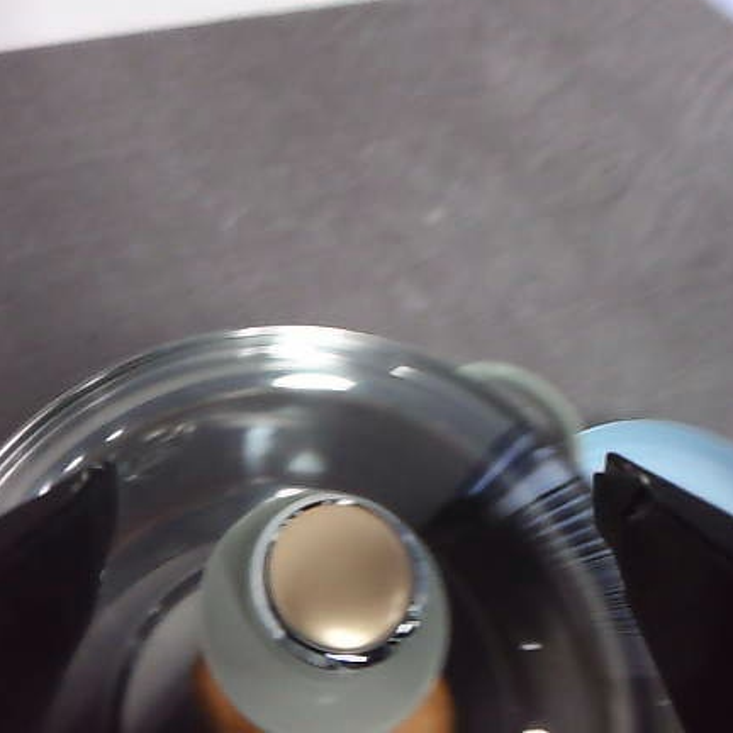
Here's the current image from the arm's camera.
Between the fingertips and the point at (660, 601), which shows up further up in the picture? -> the fingertips
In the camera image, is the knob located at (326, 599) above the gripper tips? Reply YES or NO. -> NO
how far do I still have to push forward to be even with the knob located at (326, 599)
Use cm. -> 4.8
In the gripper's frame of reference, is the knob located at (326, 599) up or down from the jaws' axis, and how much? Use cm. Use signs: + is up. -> -6.5
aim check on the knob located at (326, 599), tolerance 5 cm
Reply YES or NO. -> NO
